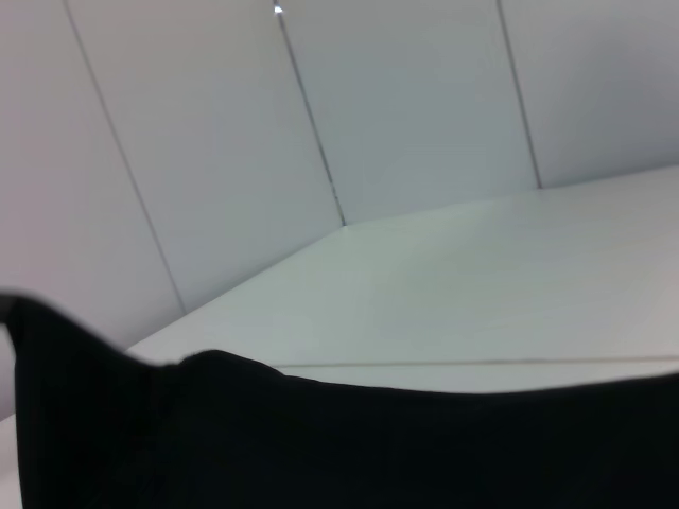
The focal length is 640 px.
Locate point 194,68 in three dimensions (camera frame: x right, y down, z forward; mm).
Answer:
(-243, -302, 1039)

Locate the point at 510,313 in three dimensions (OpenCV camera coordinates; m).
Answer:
(0.143, 0.050, 0.561)

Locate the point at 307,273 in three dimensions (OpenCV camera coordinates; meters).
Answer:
(-0.060, 0.027, 0.989)

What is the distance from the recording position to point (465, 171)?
107.5 centimetres

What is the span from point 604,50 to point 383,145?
15.83 inches

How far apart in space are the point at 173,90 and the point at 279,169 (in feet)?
0.780

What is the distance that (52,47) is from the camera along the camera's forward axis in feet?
2.858

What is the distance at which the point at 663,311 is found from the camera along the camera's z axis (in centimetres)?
47.0

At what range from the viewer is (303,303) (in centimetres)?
82.0

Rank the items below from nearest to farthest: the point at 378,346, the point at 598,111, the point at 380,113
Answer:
the point at 378,346
the point at 598,111
the point at 380,113

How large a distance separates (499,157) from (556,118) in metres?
0.112

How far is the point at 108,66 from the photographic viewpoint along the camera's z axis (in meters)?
0.930

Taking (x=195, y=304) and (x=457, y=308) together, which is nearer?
(x=457, y=308)

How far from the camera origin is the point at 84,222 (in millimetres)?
893

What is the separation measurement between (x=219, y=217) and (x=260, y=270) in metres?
0.123

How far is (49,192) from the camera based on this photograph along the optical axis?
0.860 meters

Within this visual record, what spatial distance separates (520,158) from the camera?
100.9 centimetres

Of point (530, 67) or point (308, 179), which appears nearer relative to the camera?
point (530, 67)

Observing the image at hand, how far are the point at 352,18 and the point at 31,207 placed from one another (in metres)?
0.582

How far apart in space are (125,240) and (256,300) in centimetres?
20.9

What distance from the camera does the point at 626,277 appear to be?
21.89 inches

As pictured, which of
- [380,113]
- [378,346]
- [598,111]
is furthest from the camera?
[380,113]

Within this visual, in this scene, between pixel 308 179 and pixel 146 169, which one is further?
pixel 308 179
